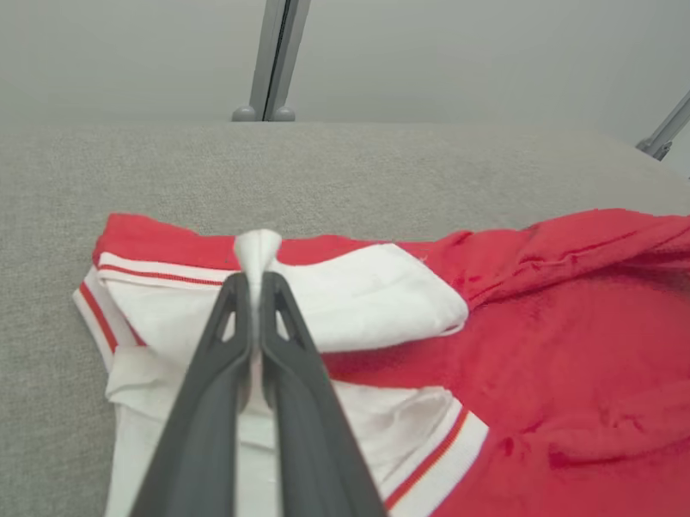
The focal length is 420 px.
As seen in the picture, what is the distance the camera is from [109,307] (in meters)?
0.173

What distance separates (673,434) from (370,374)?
14.2cm

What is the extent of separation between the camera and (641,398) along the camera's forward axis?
0.751ft

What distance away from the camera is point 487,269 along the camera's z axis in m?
0.259

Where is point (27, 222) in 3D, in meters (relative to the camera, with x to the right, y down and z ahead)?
(-0.177, -0.020, 0.210)

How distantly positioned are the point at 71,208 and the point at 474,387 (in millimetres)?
240

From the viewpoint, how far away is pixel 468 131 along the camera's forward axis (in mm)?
496

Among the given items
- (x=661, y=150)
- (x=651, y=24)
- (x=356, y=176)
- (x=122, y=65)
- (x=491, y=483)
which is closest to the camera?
(x=491, y=483)

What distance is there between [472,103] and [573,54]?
0.210 m

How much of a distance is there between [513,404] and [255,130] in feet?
0.962

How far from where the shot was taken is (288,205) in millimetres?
284

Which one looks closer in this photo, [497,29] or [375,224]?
[375,224]

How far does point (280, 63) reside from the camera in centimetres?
64.6

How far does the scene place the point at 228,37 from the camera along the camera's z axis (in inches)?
22.76

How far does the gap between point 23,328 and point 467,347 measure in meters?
0.213

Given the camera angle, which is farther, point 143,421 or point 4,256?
point 4,256

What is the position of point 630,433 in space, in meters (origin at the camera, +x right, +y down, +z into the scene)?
(0.126, 0.078, 0.209)

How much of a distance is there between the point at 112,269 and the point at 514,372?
198 mm

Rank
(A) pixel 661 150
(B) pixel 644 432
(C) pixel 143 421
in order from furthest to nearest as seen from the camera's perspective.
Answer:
(A) pixel 661 150 > (B) pixel 644 432 > (C) pixel 143 421

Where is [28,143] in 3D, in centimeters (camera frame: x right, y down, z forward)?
(-22.7, -8.4, 27.0)

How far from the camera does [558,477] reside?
18.5cm

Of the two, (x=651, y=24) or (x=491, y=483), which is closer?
(x=491, y=483)

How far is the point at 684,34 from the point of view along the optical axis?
0.960m
